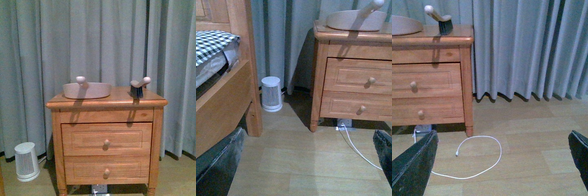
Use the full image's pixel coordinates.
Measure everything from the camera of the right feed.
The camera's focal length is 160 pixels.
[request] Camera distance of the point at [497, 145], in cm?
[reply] 85.7 centimeters
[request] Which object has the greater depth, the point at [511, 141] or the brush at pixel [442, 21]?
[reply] the point at [511, 141]
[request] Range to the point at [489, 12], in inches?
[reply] 34.1 inches
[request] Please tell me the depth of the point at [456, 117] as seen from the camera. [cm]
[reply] 77.6 centimeters
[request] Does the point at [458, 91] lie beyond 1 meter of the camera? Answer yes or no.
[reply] no
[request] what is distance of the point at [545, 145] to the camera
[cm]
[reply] 88.2 centimeters
